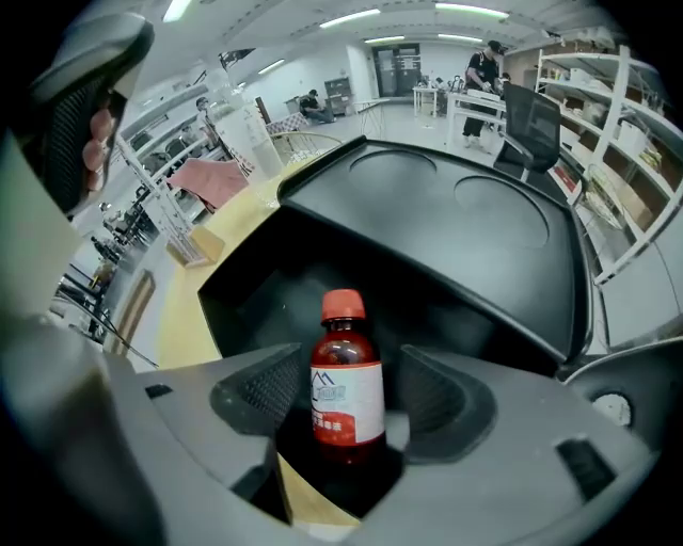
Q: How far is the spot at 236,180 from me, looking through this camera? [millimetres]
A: Close to 1310 millimetres.
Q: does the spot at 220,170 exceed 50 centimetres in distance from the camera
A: Yes.
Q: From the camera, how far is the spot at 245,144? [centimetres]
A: I'd say 17.1 centimetres.
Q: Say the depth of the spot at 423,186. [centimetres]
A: It's roughly 11.7 centimetres from the lens.
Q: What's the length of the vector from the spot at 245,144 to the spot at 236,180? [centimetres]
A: The distance is about 162.6 centimetres.
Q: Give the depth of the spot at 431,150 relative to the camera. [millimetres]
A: Close to 137 millimetres.
